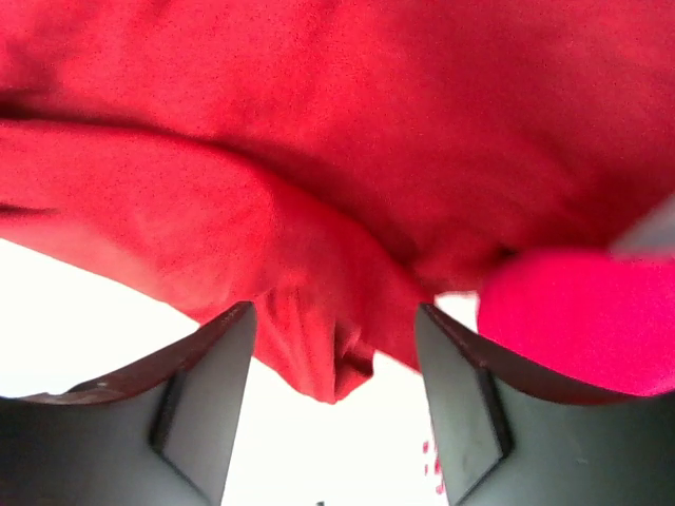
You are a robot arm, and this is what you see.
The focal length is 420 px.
> Tell me the distance from the viewpoint to the surface at (99, 373). Measure in centimeters. Format: JSON
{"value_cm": 30.0}
> For my depth test, please say which of the surface at (521, 374) and the surface at (513, 310) is the farther object. Format: JSON
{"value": "surface at (513, 310)"}
> Estimate the camera's range to the surface at (351, 141). Measure in centimeters. Format: JSON
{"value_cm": 16.8}
> Compare the depth of the surface at (633, 280) and the surface at (123, 311). Which is farther? Format: JSON
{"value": "surface at (123, 311)"}
